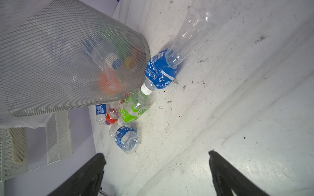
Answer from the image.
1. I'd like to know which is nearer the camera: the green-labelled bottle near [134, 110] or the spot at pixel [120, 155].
the green-labelled bottle near [134, 110]
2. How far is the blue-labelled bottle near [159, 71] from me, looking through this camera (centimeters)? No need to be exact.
23 centimeters
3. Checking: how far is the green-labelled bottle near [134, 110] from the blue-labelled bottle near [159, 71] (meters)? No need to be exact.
0.13 meters
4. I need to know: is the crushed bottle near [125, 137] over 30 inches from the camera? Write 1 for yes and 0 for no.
0
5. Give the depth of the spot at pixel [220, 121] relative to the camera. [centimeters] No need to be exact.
20 centimeters
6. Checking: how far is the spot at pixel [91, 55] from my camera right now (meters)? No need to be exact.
0.21 meters
